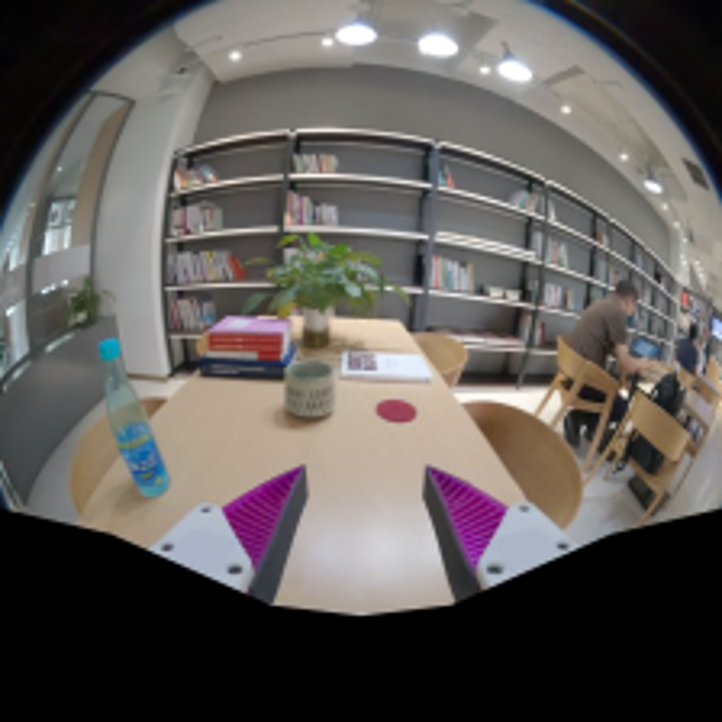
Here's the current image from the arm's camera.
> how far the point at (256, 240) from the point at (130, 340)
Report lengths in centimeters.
About 151.7 centimeters apart.
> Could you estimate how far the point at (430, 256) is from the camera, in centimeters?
191.8 centimeters or so.
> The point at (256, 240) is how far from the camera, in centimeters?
Maybe 206.4 centimeters.
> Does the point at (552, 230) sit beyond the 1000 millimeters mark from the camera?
yes
